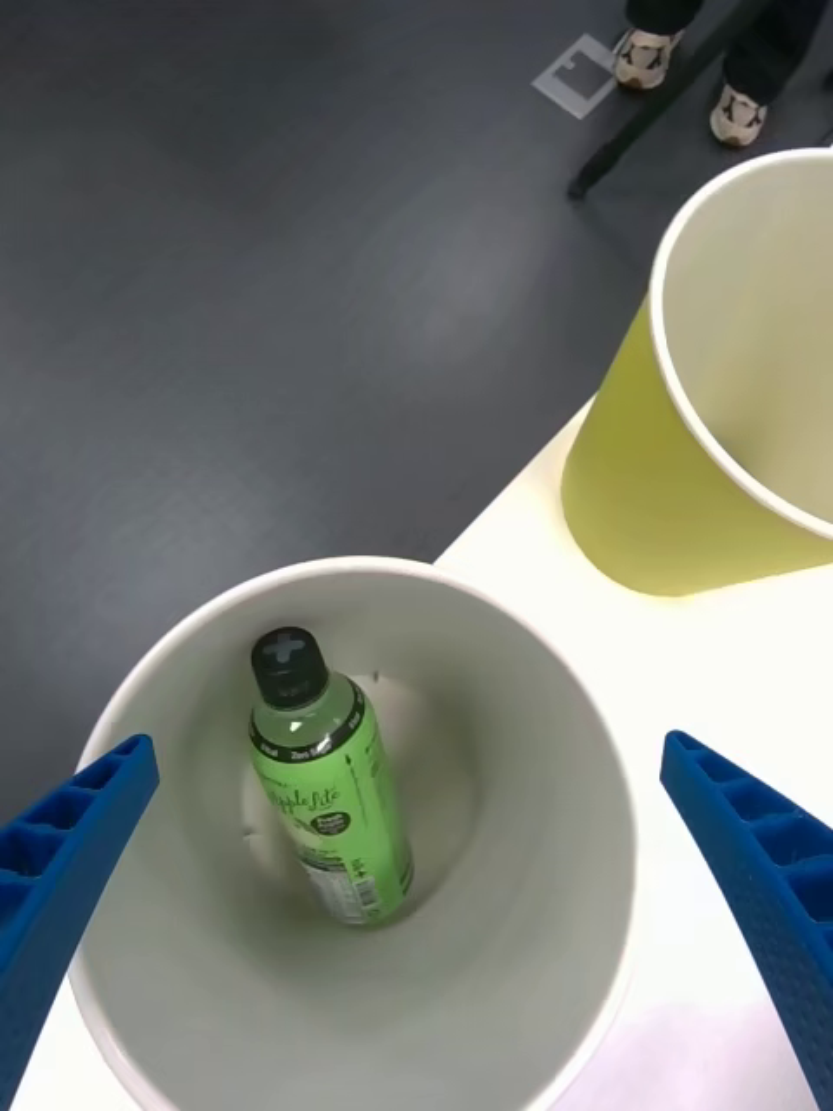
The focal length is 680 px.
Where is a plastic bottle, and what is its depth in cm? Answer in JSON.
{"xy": [327, 799], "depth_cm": 31.5}
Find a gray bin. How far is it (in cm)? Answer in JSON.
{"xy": [521, 905], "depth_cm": 33.3}
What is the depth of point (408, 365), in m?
1.417
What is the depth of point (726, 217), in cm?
34.0
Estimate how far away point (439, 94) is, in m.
1.632
